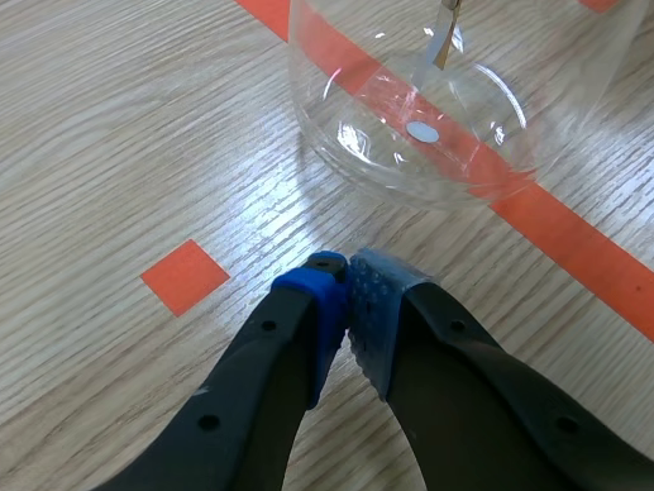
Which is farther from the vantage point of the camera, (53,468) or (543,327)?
(543,327)

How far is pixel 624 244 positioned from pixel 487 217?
43 millimetres

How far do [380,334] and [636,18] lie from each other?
0.201 meters

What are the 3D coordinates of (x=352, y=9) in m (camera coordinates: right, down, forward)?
(0.011, -0.103, 0.218)

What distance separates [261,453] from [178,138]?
13.7 centimetres

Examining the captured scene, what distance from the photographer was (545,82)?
197mm

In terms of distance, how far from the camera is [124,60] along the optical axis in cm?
20.1

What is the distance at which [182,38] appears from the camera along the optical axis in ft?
0.682

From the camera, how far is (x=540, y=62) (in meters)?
0.203

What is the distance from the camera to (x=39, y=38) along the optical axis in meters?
0.208

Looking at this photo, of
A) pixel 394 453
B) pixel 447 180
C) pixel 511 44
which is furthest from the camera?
pixel 511 44

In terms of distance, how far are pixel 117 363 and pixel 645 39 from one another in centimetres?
23.7

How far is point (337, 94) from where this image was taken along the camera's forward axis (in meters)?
0.191

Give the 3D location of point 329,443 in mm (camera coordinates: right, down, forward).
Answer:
(1, 52, 128)

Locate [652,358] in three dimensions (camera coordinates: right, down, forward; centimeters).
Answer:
(9.1, 3.2, 14.1)

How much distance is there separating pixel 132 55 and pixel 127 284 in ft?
0.349

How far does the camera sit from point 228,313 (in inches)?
5.76

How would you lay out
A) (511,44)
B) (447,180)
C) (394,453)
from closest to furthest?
(394,453) < (447,180) < (511,44)

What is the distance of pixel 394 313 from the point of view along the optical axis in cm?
10.2

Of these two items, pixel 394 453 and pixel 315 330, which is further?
pixel 394 453

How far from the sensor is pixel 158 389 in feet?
0.441

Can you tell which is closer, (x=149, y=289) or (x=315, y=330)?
(x=315, y=330)

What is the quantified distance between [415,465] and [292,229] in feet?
0.256
